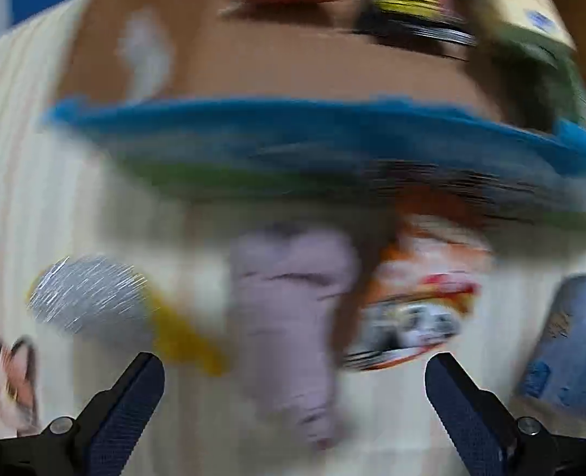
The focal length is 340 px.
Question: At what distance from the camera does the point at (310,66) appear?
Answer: 7.2 inches

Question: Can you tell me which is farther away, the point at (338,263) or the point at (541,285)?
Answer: the point at (541,285)

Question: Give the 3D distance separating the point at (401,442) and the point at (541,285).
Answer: 5.3 inches

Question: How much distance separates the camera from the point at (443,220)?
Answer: 5.7 inches

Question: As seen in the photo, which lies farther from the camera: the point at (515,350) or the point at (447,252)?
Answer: the point at (515,350)

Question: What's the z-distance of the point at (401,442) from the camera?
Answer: 6.4 inches

